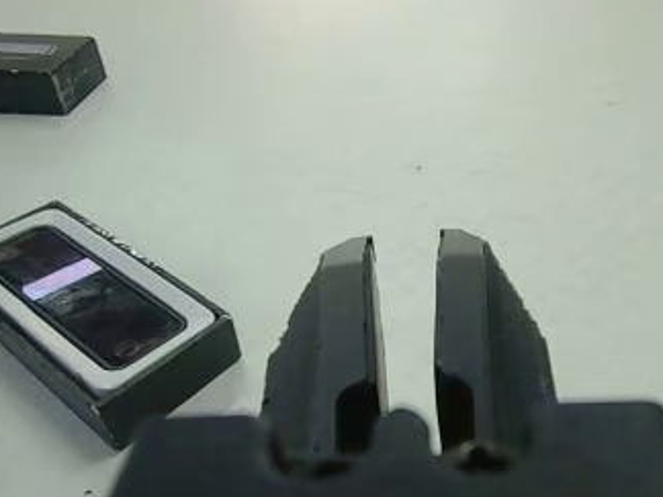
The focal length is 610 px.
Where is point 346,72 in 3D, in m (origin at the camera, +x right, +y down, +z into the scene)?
(0.011, -0.115, 0.407)

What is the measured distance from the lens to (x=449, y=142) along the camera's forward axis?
33.0 centimetres

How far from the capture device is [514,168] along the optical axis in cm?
30.5

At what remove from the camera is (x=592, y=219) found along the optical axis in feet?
0.88

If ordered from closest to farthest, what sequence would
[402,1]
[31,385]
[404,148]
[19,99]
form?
[31,385]
[404,148]
[19,99]
[402,1]

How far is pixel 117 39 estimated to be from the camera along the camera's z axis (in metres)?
0.47

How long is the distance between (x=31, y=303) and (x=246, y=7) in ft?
1.21

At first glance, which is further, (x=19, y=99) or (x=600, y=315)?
(x=19, y=99)

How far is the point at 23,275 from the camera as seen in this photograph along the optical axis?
0.23 metres

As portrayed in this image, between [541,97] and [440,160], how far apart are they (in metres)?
0.10

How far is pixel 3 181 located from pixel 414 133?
20.8cm

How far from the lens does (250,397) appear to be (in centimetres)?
20.7

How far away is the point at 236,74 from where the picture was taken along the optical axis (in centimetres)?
41.1

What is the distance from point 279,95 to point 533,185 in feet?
0.56

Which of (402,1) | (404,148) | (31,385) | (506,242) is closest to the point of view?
(31,385)

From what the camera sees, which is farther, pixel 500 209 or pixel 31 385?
pixel 500 209

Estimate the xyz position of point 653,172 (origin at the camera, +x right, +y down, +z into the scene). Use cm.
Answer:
(16.5, -3.9, 29.5)

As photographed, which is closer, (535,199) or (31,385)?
(31,385)

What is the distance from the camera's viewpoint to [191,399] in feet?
0.68

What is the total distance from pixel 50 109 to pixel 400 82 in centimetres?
20.3

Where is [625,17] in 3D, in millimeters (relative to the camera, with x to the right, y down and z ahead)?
(233, -185, 465)

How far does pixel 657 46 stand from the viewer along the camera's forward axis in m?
0.42

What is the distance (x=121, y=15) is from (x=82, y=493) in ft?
1.38
